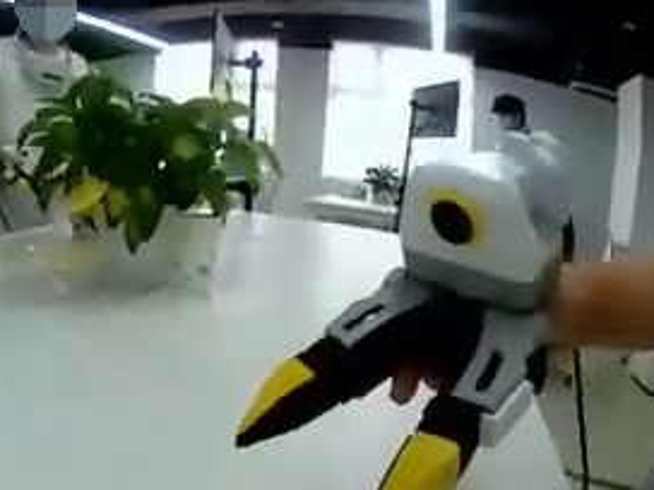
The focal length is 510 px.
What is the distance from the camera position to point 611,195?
4.789 m

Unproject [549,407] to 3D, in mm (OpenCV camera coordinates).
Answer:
(1228, 775, 2458)

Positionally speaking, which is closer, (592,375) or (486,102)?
(592,375)

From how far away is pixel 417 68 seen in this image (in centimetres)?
528.7

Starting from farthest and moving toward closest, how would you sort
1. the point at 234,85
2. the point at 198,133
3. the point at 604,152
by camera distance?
the point at 604,152 → the point at 234,85 → the point at 198,133

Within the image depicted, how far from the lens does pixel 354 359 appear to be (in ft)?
0.773

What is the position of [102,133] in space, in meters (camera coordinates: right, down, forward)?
(-0.290, -0.164, 0.633)

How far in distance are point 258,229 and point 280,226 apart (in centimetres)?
11.0

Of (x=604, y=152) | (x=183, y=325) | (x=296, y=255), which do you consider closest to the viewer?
(x=183, y=325)

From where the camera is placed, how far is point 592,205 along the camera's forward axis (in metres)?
4.875

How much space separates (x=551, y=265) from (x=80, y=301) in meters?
0.595

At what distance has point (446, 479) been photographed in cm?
18.0

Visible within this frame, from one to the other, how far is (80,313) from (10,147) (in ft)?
3.343

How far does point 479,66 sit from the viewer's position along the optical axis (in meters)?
5.204

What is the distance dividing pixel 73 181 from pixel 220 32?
5.358 feet

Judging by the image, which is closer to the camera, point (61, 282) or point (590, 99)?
point (61, 282)

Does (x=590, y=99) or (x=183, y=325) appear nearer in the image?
(x=183, y=325)

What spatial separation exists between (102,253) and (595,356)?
3.826 meters

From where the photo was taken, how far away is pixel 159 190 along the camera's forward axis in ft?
2.218

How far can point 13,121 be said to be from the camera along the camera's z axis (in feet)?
4.289

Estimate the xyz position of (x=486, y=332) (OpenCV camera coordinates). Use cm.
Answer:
(7.7, 3.7, 23.2)

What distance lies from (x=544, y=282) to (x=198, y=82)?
5877 millimetres

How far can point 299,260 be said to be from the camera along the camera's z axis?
1083 millimetres
